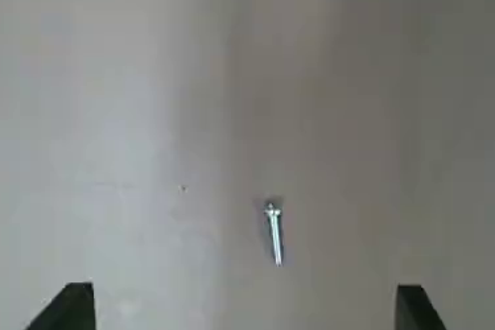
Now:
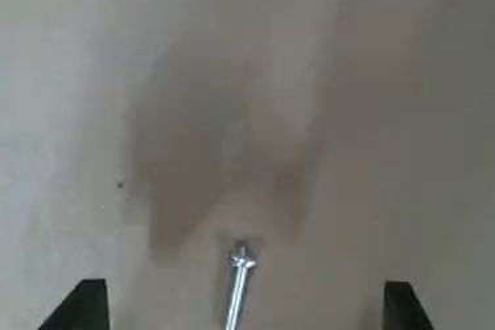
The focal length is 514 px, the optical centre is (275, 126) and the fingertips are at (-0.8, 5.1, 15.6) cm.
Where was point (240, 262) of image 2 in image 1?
[271, 212]
